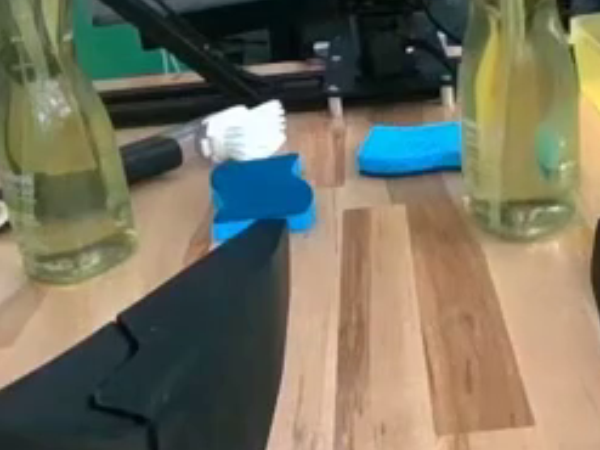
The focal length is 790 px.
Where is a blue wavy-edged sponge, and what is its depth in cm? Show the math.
Position in the image: (258, 186)
Opposite edges: (215, 203), (311, 190)
Size in pixels = √((311 − 215)² + (203 − 190)²) = 97 px
Physical size ≈ 7.0 cm
Depth = focal length × physical size ÷ size in pixels = 790 × 7.0 ÷ 97 = 57.0 cm
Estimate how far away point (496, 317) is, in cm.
42.3
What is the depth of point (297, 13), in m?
1.11
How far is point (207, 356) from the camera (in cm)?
7.0
